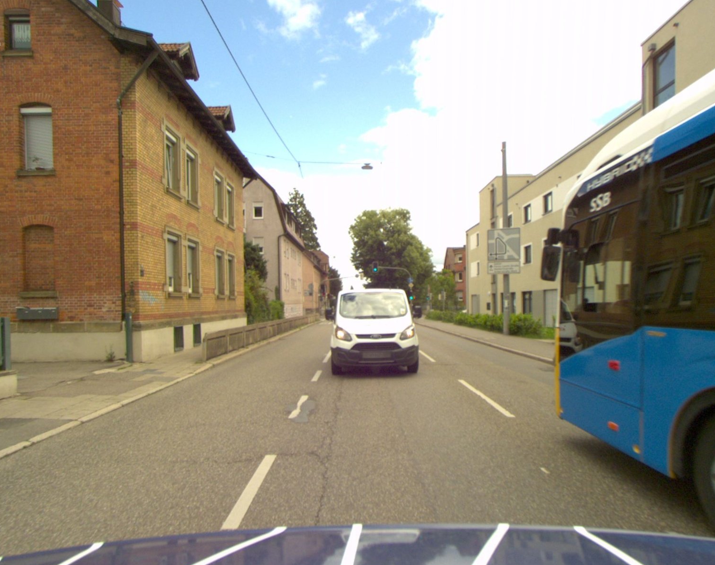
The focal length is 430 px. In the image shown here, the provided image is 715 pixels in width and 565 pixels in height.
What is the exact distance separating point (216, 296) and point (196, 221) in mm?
3398

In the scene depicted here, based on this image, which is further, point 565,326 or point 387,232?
point 387,232

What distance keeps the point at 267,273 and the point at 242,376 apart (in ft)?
62.1

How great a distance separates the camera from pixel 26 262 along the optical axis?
39.2 feet

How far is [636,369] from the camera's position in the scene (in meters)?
13.4

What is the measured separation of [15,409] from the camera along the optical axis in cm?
708

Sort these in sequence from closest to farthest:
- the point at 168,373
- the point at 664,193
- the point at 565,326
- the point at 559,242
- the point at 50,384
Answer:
the point at 664,193
the point at 50,384
the point at 168,373
the point at 565,326
the point at 559,242

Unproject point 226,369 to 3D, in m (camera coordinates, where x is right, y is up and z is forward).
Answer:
(-3.70, -2.48, 12.09)

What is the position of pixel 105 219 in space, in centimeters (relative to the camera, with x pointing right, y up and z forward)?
(-685, 166, 1188)

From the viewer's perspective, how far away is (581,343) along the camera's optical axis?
46.5 ft

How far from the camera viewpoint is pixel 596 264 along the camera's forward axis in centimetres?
357

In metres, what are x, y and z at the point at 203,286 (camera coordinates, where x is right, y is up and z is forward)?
(-5.96, -0.19, 16.77)

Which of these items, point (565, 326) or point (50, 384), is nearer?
point (50, 384)

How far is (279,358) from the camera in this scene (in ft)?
46.8

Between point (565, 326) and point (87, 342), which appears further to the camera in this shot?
point (565, 326)

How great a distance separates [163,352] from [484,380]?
9.36 m

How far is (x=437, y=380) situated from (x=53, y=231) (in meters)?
10.9

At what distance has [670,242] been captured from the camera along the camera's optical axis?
3.13 metres

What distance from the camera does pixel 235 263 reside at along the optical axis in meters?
21.2

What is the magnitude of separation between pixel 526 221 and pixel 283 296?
19.2m

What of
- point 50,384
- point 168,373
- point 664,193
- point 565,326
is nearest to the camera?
point 664,193

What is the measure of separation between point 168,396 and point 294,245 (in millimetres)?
33129

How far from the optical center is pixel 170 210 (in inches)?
552
